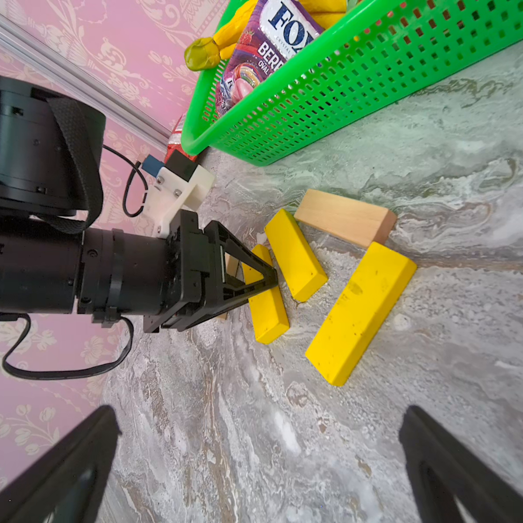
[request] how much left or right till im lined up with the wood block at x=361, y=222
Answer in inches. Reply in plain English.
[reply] Something like 3in to the right.
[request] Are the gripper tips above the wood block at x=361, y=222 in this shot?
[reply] No.
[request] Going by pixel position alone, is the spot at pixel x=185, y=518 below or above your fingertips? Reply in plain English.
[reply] The spot at pixel x=185, y=518 appears below the fingertips in the image.
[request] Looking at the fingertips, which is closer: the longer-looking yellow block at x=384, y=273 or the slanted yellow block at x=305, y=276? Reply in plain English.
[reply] Pretty sure it's the longer-looking yellow block.
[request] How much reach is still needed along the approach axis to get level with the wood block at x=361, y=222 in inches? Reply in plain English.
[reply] 6in or so.
